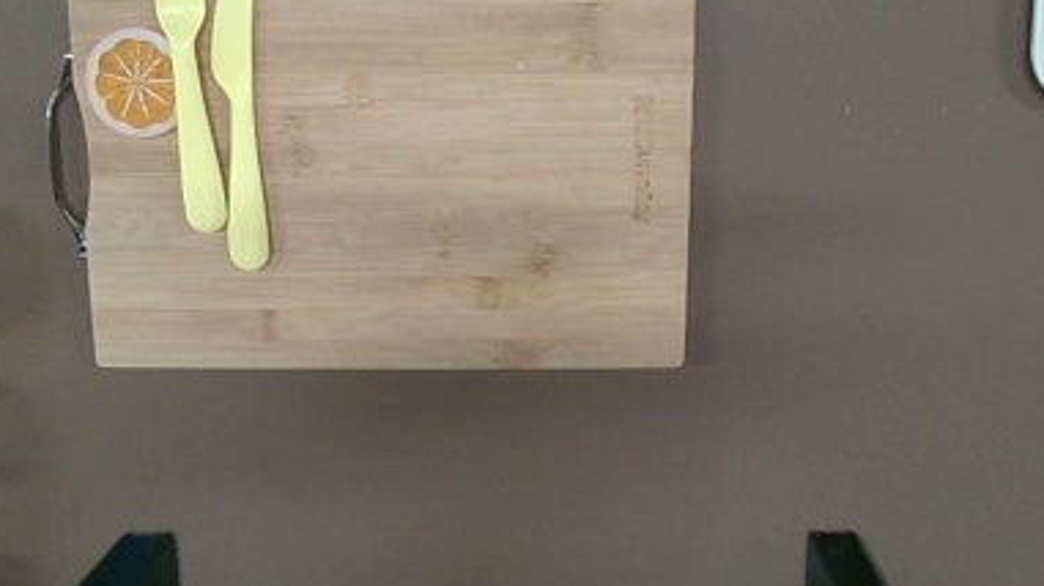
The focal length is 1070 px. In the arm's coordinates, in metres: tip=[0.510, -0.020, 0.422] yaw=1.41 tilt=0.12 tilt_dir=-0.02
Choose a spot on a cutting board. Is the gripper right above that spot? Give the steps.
Cutting board: at (478, 99)
Spot straight below the gripper: (530, 109)
Gap right in the image ≈ -0.028 m
Gap up in the image ≈ 0.006 m
Image right, in the arm's axes = (cos(yaw), sin(yaw)) = (cos(1.41), sin(1.41)) = (0.160, 0.987)
Image up, in the arm's axes = (-sin(yaw), cos(yaw)) = (-0.987, 0.160)
Move = gap right · image right + gap up · image up = -0.028 · (0.160, 0.987) + 0.006 · (-0.987, 0.160) = (-0.010, -0.027) m
Target = tip + move = (0.510, -0.020) + (-0.010, -0.027) = (0.500, -0.047) m
Distance to move = √((-0.010)² + (-0.027)²) = 0.029 m
Lined up (within 0.02 m)? 0.029 ≥ 0.02, so no
